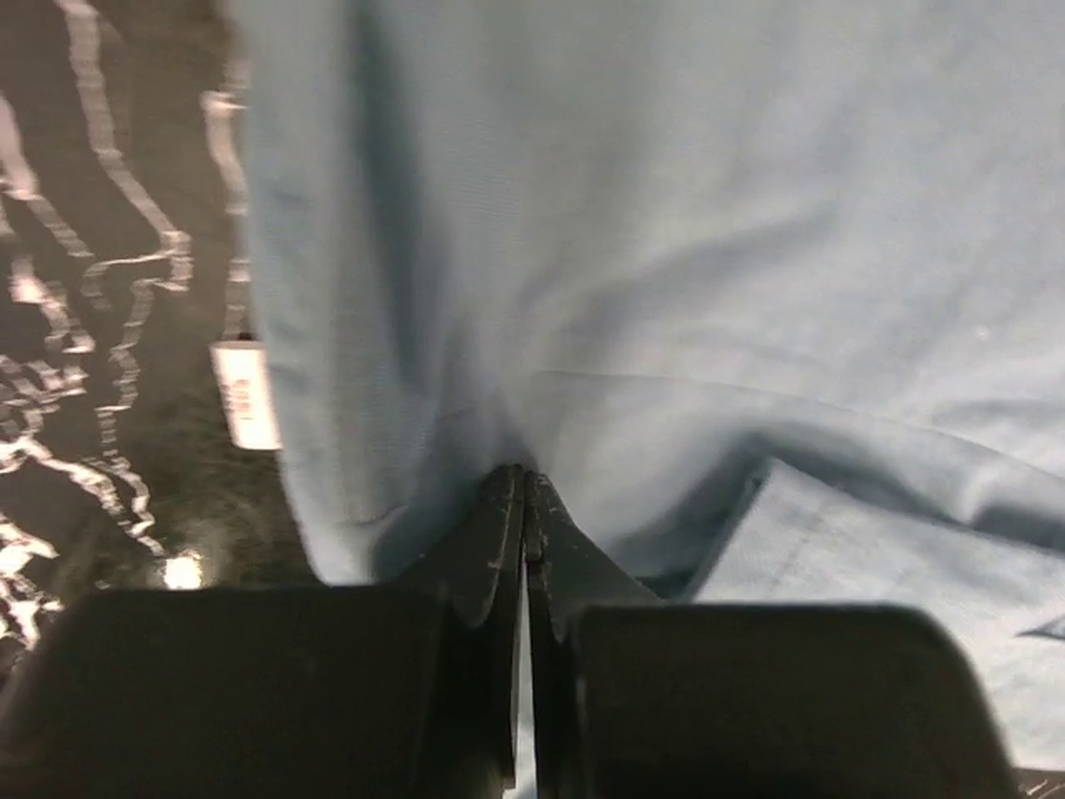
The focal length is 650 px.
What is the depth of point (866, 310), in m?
0.131
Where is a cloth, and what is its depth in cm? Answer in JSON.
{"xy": [629, 248], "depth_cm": 12.5}
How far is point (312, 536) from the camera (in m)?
0.160
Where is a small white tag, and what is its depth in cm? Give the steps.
Position in the image: (242, 378)
Edge pixels: (223, 400), (269, 391)
Span in the image = sqrt((269 - 223)**2 + (400 - 391)**2) = 47 px
Actual span ~ 1.1 cm
Depth = focal length * actual span / span in the image = 650 * 1.1 / 47 = 15.2 cm
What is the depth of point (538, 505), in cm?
11.7
